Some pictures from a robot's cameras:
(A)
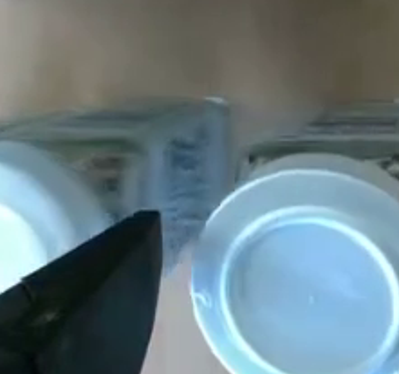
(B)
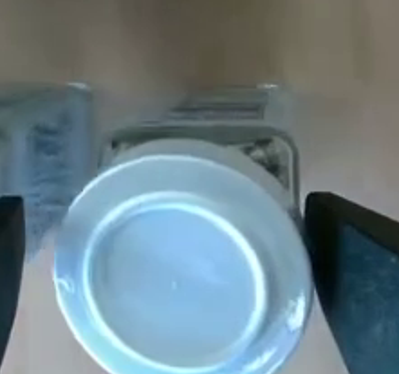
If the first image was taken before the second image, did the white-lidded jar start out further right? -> yes
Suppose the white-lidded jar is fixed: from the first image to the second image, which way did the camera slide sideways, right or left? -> right
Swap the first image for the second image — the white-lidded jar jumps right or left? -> left
